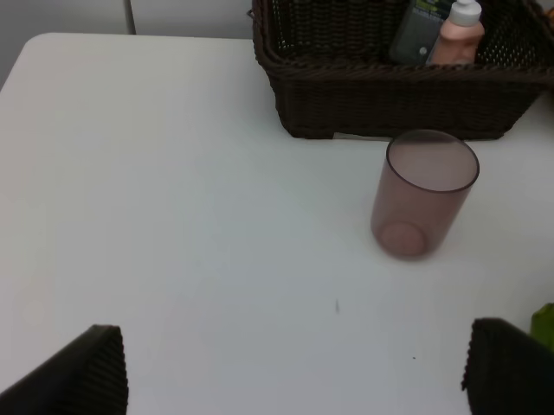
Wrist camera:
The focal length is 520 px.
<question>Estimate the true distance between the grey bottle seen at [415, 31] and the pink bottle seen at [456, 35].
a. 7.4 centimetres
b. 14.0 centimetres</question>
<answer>a.</answer>
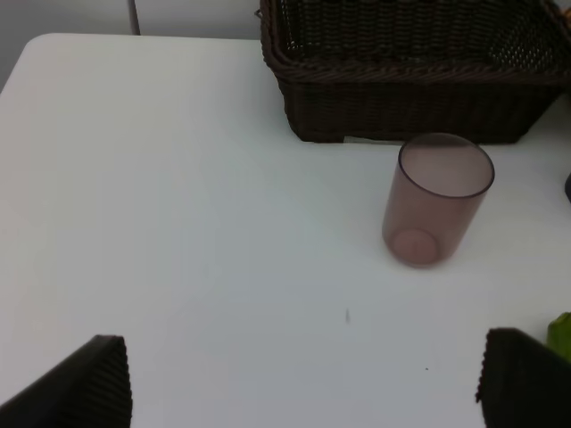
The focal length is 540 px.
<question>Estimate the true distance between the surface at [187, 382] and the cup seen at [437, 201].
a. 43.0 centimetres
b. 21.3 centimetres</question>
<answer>b.</answer>
